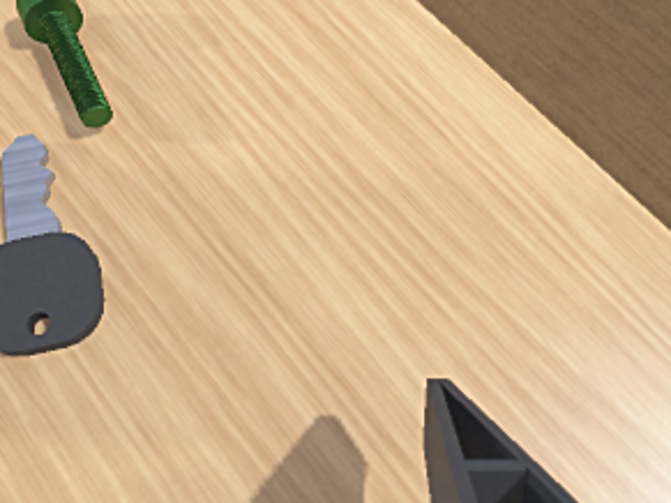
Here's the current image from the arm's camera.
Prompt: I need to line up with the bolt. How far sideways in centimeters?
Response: Left 2.1 cm.

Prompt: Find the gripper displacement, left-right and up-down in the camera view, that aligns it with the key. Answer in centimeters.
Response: Left 1.9 cm, up 0.8 cm.

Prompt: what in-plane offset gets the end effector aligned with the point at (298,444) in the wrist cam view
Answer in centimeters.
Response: Right 2.7 cm, down 1.5 cm.

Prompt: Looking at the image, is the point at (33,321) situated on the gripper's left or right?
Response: Left.

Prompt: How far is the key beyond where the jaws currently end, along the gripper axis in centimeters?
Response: About 3.2 cm.

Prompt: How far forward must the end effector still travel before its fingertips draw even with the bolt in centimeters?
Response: About 6.3 cm.

